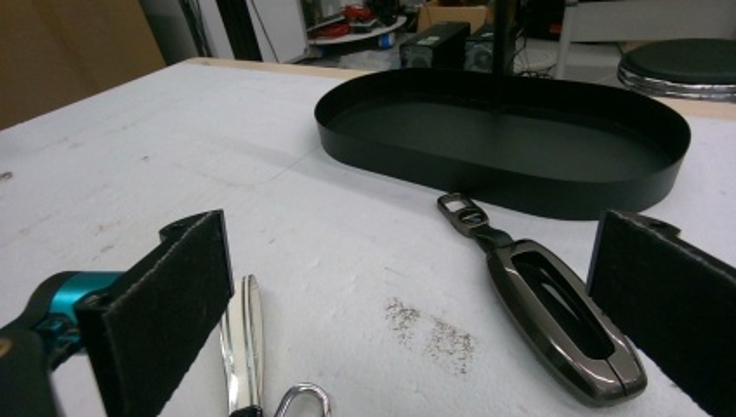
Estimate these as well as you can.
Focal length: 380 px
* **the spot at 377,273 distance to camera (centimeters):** 22.4
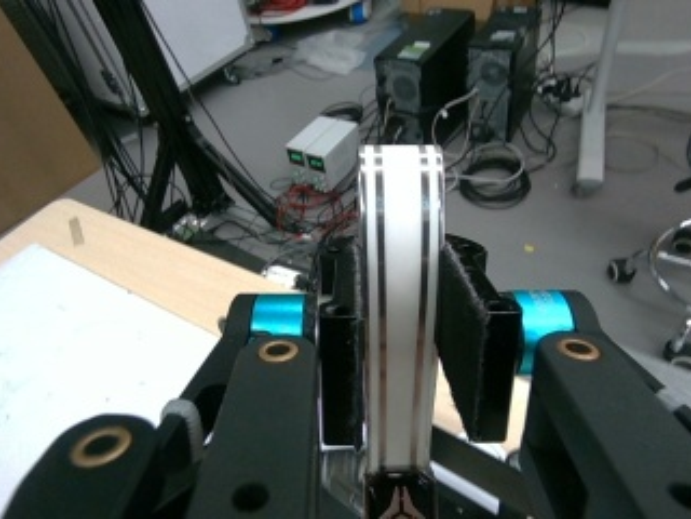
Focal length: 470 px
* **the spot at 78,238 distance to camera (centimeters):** 58.8
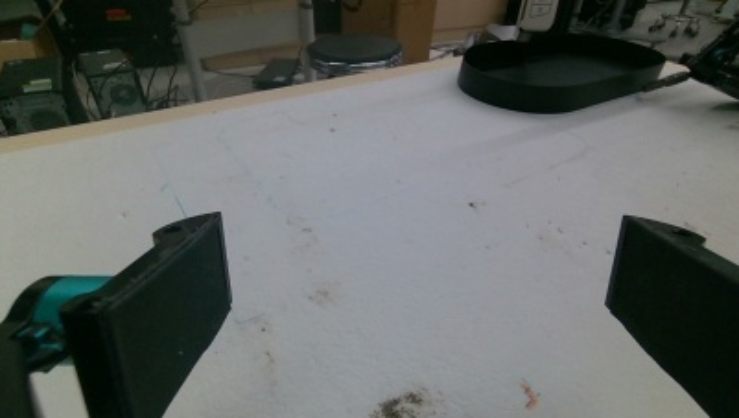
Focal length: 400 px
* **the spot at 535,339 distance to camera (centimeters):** 19.2
